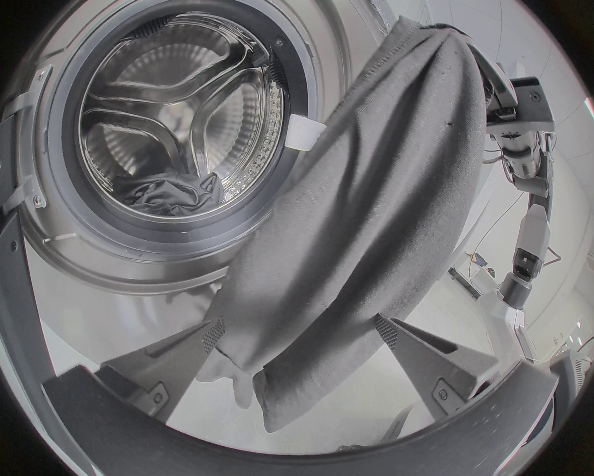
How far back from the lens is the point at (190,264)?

around 0.217 meters

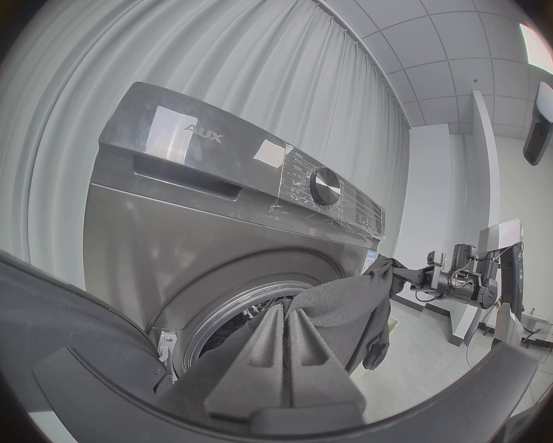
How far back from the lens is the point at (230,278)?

around 0.205 meters

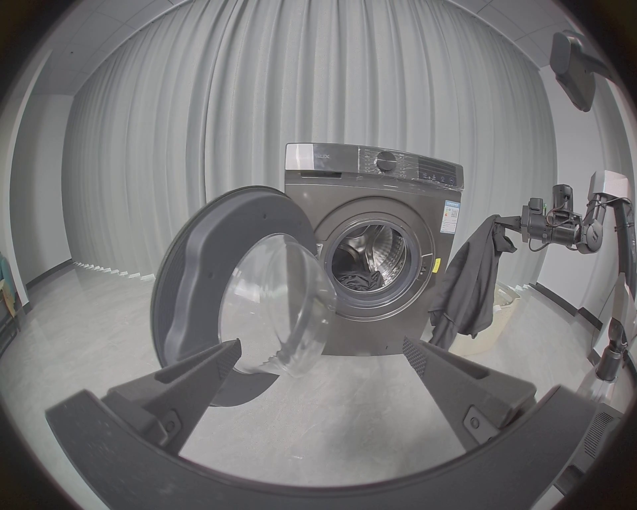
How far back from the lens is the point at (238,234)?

around 0.229 meters

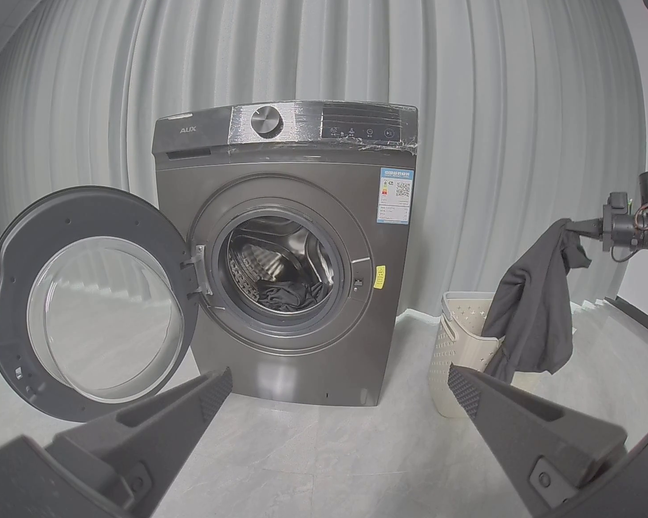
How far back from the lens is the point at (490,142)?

around 0.812 meters

